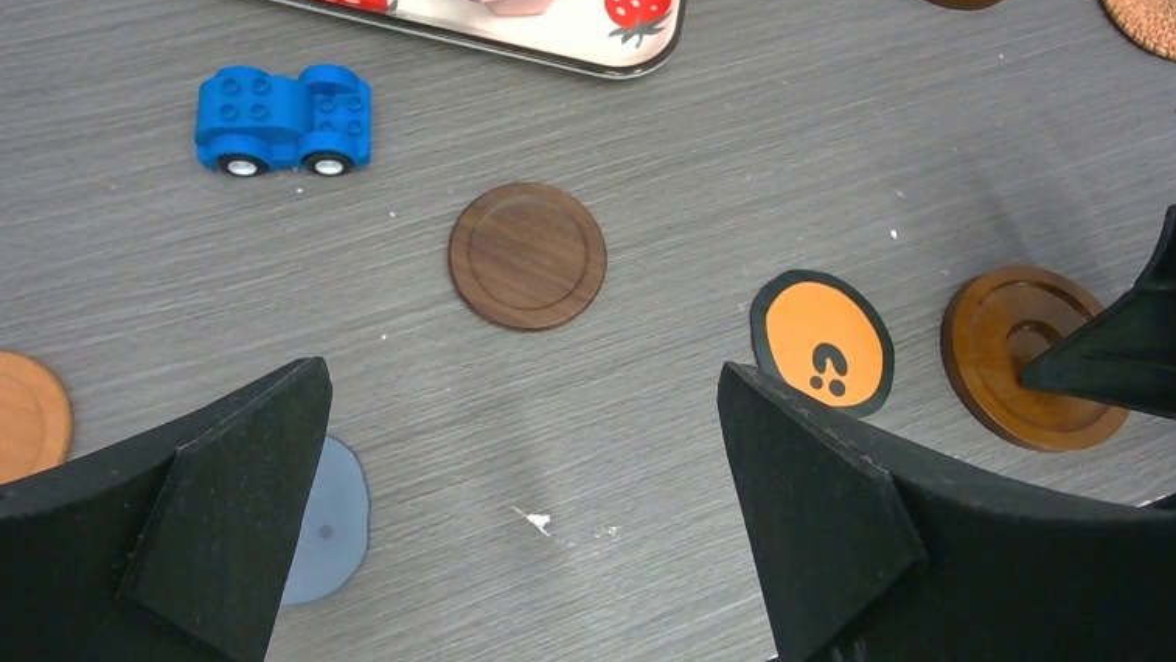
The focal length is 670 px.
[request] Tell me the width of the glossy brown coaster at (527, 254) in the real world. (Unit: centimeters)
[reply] 8.9 cm
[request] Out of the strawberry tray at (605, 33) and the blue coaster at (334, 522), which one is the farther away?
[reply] The strawberry tray
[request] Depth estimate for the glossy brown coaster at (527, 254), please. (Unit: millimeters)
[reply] 383 mm
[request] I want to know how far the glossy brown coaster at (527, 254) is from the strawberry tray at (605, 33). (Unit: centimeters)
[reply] 16.5 cm
